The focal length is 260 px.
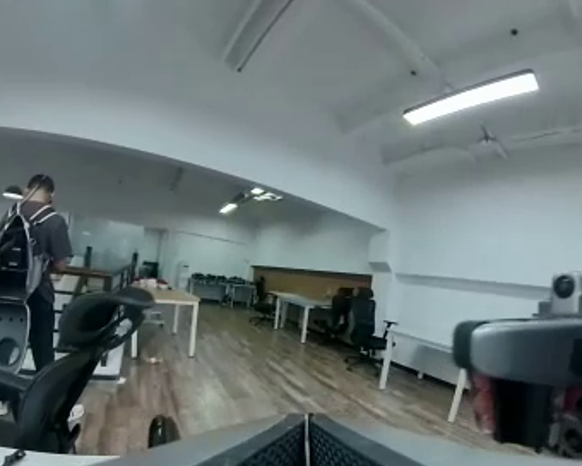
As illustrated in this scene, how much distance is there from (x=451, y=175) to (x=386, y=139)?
1.05 m

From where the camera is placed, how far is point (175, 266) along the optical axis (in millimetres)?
5829

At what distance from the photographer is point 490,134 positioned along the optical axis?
2.36m

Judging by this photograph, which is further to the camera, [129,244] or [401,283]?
[129,244]

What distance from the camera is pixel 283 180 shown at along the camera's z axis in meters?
3.02

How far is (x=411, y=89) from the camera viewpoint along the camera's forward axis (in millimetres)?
2590

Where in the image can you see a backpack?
(24, 262)

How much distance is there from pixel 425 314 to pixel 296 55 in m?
3.59

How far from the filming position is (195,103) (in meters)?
2.59

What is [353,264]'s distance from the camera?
181.84 inches

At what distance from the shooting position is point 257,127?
9.616 ft

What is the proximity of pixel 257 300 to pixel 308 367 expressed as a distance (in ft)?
10.00

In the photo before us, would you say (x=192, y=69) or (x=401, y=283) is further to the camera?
(x=401, y=283)

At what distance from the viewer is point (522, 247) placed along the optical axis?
7.624 feet

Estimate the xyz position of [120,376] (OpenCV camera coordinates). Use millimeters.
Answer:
(-1678, 1295, 1984)

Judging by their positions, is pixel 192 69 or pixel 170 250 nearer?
pixel 192 69

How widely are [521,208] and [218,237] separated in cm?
593.9

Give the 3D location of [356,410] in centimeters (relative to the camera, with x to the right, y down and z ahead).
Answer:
(61.8, 164.0, 198.8)
